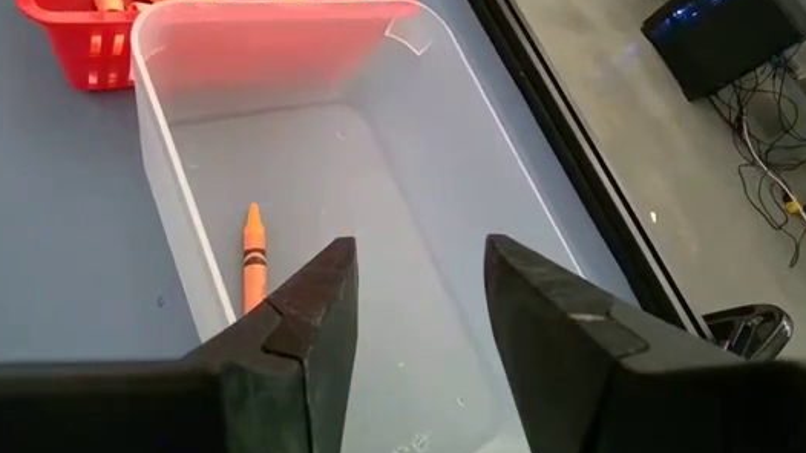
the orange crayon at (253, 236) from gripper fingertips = 100 millimetres
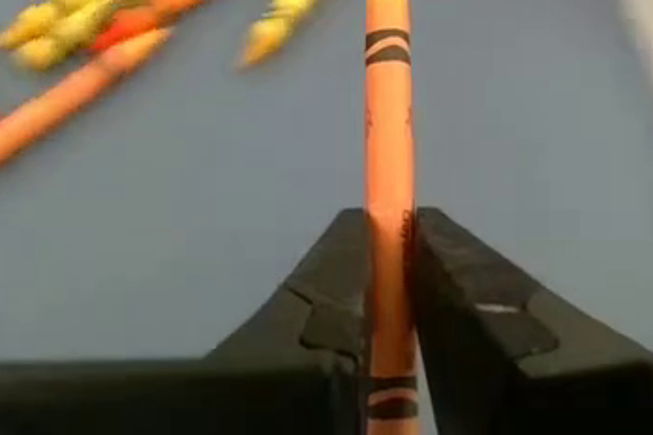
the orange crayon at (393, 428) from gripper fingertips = 30 millimetres
